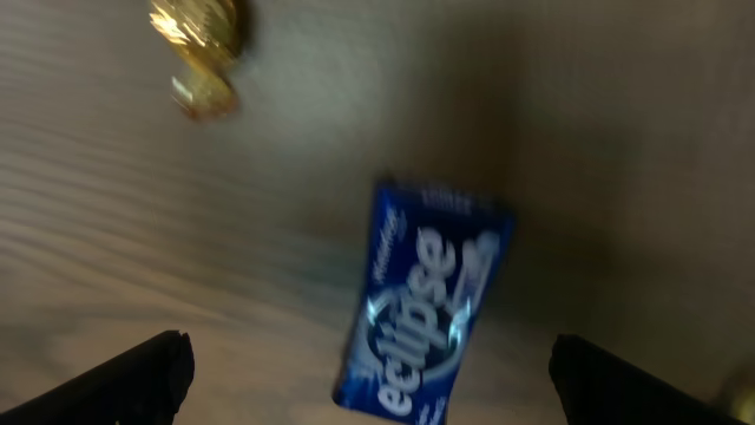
Q: How far is the blue packet at <424, 309> laterally from where the fingertips are, in cm? Digits only. Positive means right.
A: 1.5
Q: After going 3.7 centimeters forward, am I still short of the blue packet at <424, 309>? True or false?
A: false
